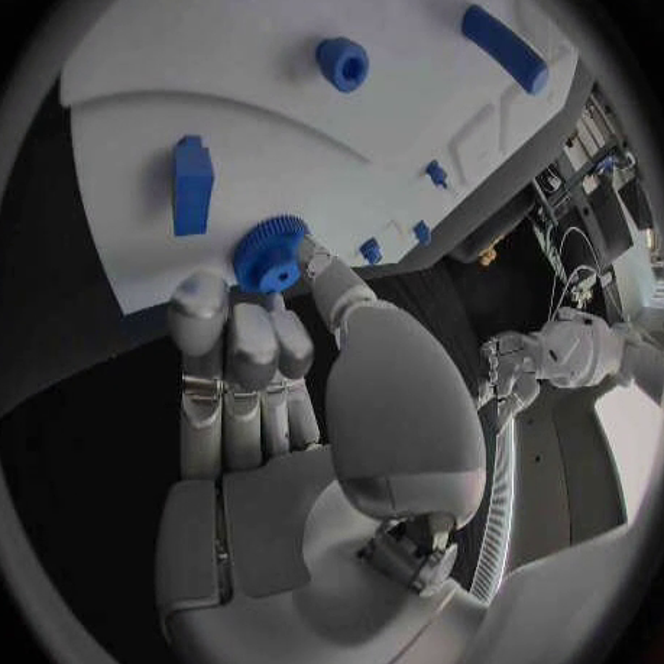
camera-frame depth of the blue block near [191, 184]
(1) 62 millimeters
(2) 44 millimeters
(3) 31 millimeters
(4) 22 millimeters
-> 2
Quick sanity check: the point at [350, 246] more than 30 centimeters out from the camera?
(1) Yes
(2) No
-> 2
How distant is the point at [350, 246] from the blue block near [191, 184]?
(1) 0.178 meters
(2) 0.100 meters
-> 1
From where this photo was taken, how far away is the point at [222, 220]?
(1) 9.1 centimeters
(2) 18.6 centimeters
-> 1
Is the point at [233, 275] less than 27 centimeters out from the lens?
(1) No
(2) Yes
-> 2
